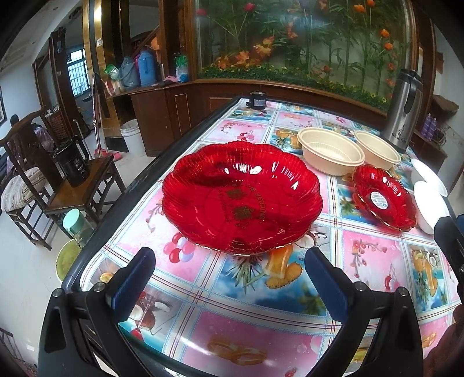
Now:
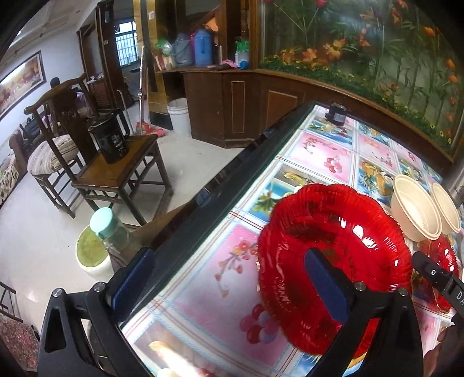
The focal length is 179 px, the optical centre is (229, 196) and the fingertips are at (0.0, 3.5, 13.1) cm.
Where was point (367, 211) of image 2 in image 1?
[262, 153]
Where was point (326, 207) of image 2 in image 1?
[224, 159]
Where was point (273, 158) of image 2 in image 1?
[193, 142]
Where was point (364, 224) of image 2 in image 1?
[262, 164]
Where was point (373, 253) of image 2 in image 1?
[278, 184]
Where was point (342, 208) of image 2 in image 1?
[239, 156]
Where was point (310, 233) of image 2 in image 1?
[216, 180]
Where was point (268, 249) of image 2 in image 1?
[174, 195]
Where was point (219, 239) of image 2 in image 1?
[149, 197]
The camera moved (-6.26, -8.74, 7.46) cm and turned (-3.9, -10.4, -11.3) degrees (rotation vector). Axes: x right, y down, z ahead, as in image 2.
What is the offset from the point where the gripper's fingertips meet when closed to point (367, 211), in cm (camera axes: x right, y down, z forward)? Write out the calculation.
Match in image 1: (262, 153)
Lens distortion: too large to triangulate
Depth by eye ≈ 18.3 cm
Right of the camera ≈ 18.0 cm
Down from the camera ≈ 2.0 cm
From the fingertips = (right, down, depth) − fingertips = (18.0, 2.0, 18.3) − (0.0, 3.5, 13.1) = (18.0, -1.5, 5.2) cm
Between the fingers? no
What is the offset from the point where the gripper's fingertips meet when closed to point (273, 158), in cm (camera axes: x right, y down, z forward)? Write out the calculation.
Match in image 1: (193, 142)
Lens distortion: too large to triangulate
Depth by eye ≈ 30.7 cm
Right of the camera ≈ 7.7 cm
Down from the camera ≈ -6.7 cm
From the fingertips = (right, down, depth) − fingertips = (7.7, -6.7, 30.7) − (0.0, 3.5, 13.1) = (7.7, -10.2, 17.6) cm
Between the fingers? no
